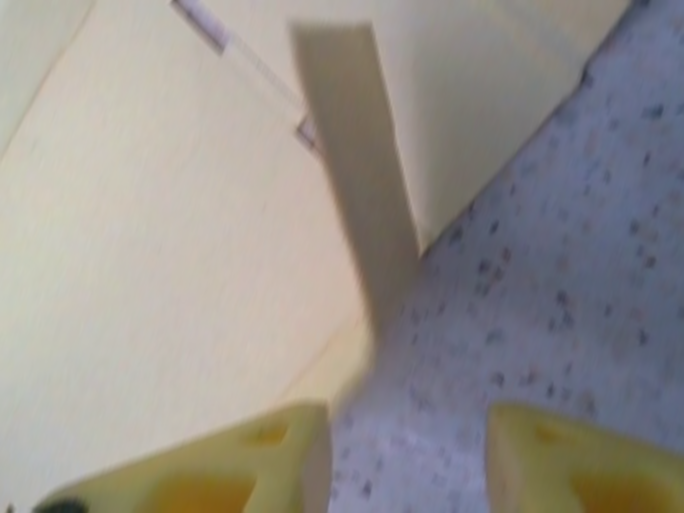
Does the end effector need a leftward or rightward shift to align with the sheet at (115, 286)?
left
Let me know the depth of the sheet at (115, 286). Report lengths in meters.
around 0.161 m
